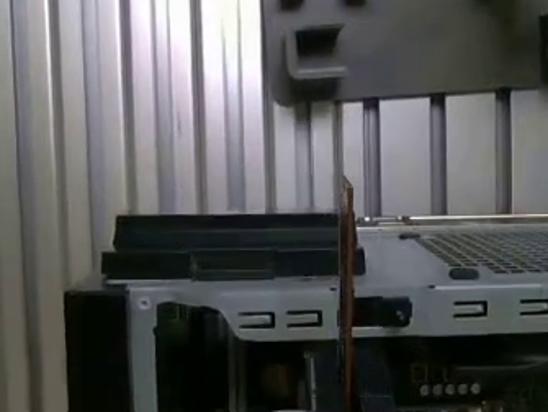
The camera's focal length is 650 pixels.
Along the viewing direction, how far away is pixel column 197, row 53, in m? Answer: 0.363 metres
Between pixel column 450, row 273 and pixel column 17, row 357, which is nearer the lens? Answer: Pixel column 450, row 273
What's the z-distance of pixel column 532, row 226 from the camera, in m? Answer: 0.328 metres
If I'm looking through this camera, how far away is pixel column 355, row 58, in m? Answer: 0.360 metres
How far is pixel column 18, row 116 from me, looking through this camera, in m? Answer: 0.367 metres
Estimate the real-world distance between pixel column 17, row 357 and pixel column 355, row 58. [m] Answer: 0.259 metres
